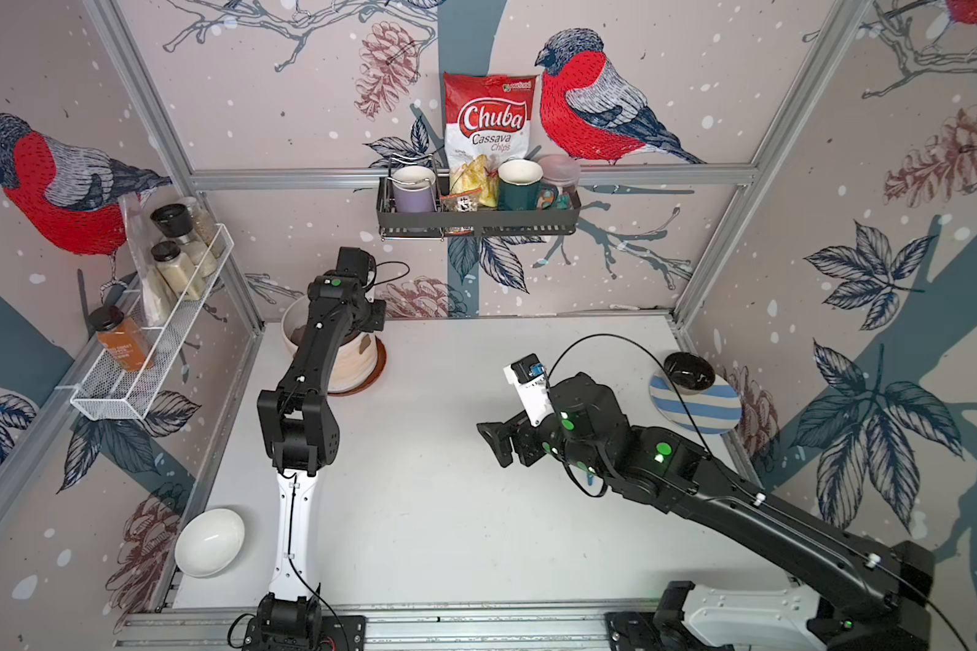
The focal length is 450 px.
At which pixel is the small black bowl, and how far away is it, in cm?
(690, 370), 106.9 cm
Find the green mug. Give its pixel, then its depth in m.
(520, 182), 0.811 m
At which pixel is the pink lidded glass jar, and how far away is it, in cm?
(561, 172), 86.1 cm
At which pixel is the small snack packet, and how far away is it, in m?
(466, 203), 0.860 m
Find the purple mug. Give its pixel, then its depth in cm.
(414, 187), 81.4 cm
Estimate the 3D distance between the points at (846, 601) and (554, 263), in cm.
91.3
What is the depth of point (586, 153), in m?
0.96
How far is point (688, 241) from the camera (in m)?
1.14
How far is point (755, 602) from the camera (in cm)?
55.1
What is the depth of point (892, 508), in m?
0.69
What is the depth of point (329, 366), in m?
0.68
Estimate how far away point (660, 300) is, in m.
1.26
